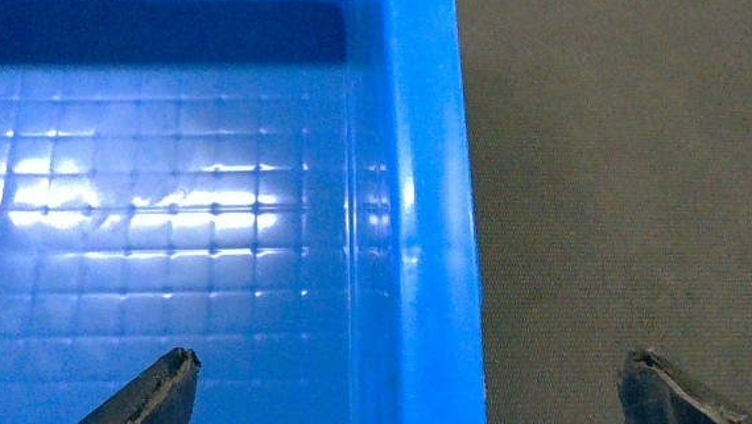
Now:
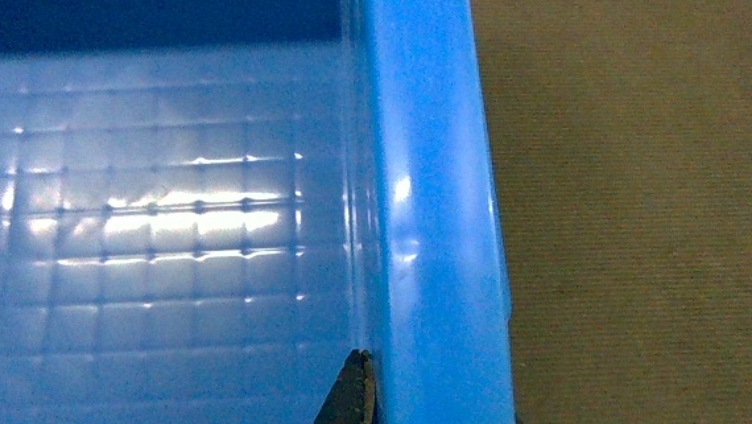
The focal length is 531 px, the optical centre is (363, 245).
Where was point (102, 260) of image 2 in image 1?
[126, 254]
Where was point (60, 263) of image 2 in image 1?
[88, 255]
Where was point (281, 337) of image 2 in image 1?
[285, 329]
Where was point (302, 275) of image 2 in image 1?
[307, 273]
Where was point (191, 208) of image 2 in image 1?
[208, 209]
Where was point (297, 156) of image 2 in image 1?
[305, 167]
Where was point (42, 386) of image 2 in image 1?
[70, 366]
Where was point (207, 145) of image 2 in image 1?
[223, 154]
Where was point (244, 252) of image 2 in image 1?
[255, 251]
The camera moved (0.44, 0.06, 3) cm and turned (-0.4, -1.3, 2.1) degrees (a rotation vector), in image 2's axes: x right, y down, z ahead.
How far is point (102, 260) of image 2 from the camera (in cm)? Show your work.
Same point in image 1: (126, 254)
Lens distortion: small
Corrected for the turn = (126, 254) rotated by (0.4, 1.3, -2.1) degrees = (141, 259)
Parallax in x = 141 - 102 = 39 px
Pixels from centre = 141 - 363 = -222 px
Depth = (focal length × move right - pixels from centre × move ahead) / parallax = (531 × 0.44 - (-222) × 3) / 39 = (233.64 - (-666)) / 39 = 899.64 / 39 = 23.1 cm
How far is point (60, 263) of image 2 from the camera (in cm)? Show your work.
Same point in image 1: (88, 255)
Lens distortion: small
Corrected for the turn = (88, 255) rotated by (0.4, 1.3, -2.1) degrees = (104, 261)
Parallax in x = 104 - 60 = 44 px
Pixels from centre = 104 - 363 = -259 px
Depth = (focal length × move right - pixels from centre × move ahead) / parallax = (531 × 0.44 - (-259) × 3) / 44 = (233.64 - (-777)) / 44 = 1010.64 / 44 = 23.0 cm
